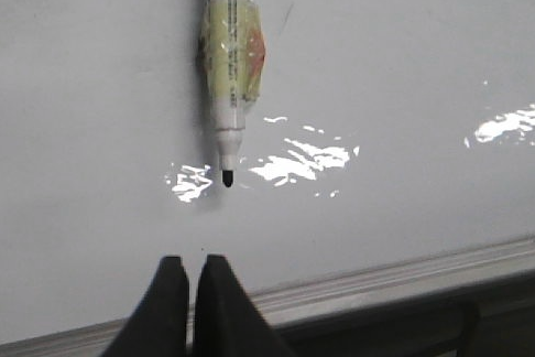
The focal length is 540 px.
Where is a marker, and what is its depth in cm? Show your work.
Pixel: (232, 39)
Edge pixels: (204, 44), (263, 38)
Size in the image = √((263 − 204)² + (44 − 38)²) = 59 px
True size ≈ 2.7 cm
Depth = focal length × true size ÷ size in the image = 540 × 2.7 ÷ 59 = 24.7 cm
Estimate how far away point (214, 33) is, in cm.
23.4
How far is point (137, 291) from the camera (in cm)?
25.3
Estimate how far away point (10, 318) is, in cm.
24.8
